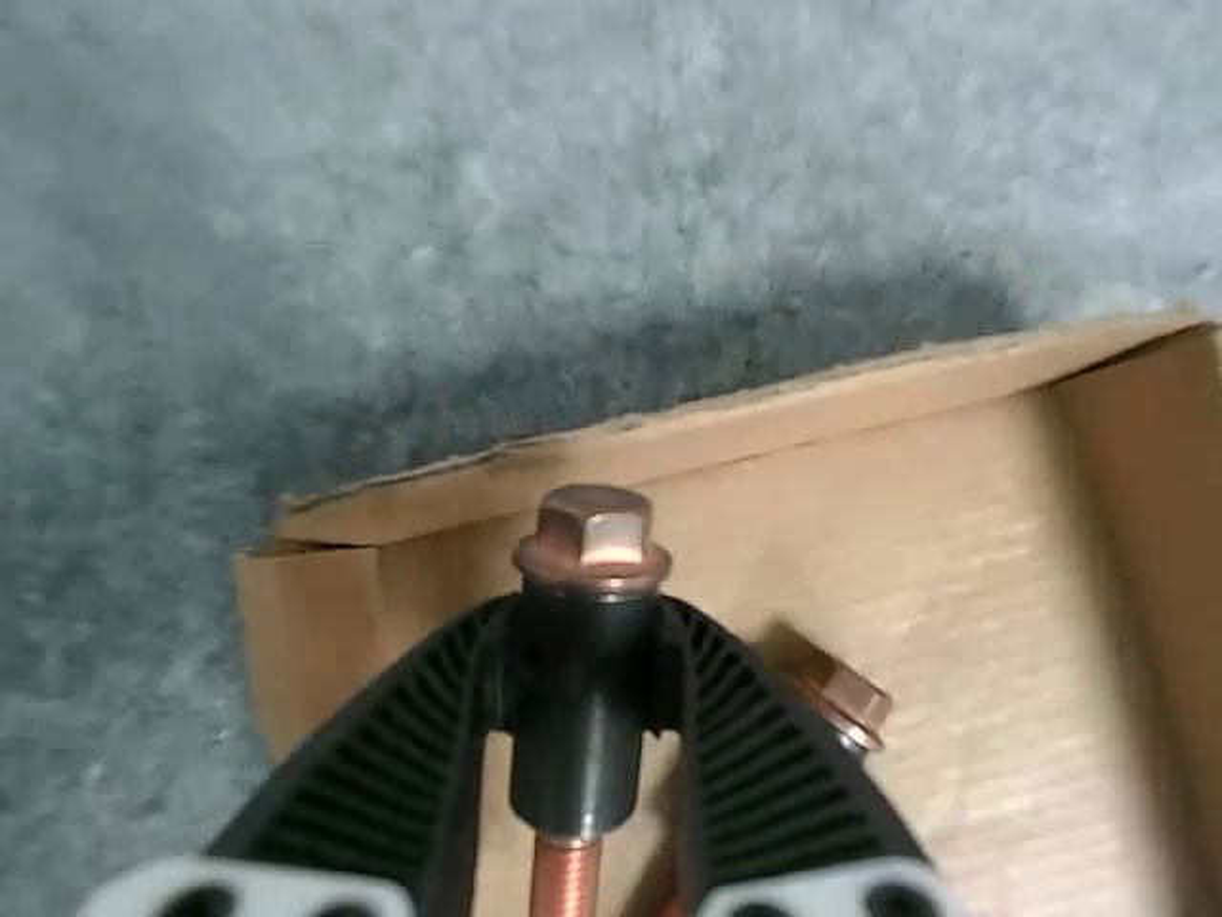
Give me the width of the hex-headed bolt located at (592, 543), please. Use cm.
1.8 cm
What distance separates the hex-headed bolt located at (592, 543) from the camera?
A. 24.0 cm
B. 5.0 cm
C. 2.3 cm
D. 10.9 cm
D. 10.9 cm
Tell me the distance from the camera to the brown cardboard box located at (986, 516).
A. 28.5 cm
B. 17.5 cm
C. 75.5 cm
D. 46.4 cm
B. 17.5 cm
